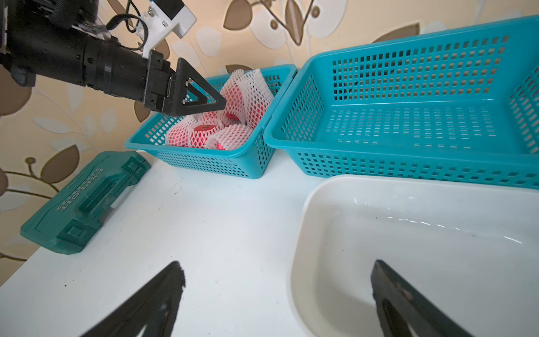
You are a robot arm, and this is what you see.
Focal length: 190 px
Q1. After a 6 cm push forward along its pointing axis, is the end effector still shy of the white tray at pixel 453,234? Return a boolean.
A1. true

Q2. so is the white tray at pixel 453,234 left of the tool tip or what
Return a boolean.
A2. false

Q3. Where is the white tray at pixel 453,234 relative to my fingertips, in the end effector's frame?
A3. right by 20.4 cm / down by 7.4 cm / forward by 9.8 cm

